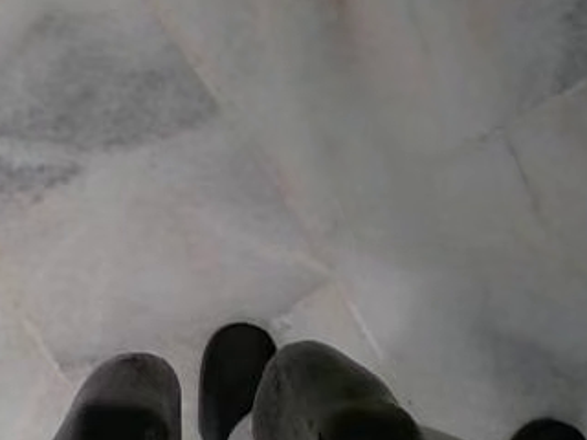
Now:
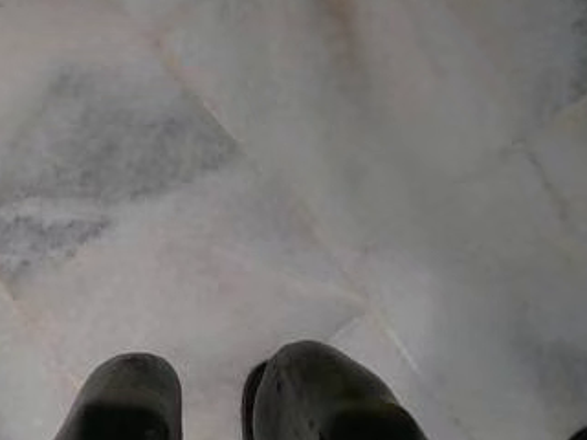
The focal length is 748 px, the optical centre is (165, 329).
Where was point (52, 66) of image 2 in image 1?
[36, 4]
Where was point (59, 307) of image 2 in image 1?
[21, 251]
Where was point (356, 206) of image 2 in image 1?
[331, 177]
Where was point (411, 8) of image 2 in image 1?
out of view
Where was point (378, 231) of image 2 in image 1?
[351, 205]
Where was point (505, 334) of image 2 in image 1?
[466, 320]
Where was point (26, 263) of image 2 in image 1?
out of view
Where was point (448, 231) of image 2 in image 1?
[420, 212]
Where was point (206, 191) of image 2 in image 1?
[181, 147]
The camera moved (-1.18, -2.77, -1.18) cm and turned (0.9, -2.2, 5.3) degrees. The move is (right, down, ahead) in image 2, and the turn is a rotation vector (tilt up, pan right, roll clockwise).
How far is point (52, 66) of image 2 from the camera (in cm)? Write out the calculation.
In image 1: (36, 4)
Lens distortion: small
Corrected for the turn = (36, 4) rotated by (-0.9, 2.2, -5.3) degrees = (38, 32)
Disparity in y = 32 - 66 = -34 px
Pixels from centre = 32 - 329 = -297 px
Depth = (focal length * move down - pixels from centre * move ahead) / disparity = (748 * (-2.77) - (-297) * (-1.18)) / (-34) = (-2071.96 - 350.46) / (-34) = -2422.42 / (-34) = 71.2 cm
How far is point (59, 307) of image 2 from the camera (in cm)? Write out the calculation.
In image 1: (21, 251)
Lens distortion: small
Corrected for the turn = (21, 251) rotated by (-0.9, 2.2, -5.3) degrees = (45, 276)
Disparity in y = 276 - 307 = -31 px
Pixels from centre = 276 - 329 = -53 px
Depth = (focal length * move down - pixels from centre * move ahead) / disparity = (748 * (-2.77) - (-53) * (-1.18)) / (-31) = (-2071.96 - 62.54) / (-31) = -2134.5 / (-31) = 68.9 cm
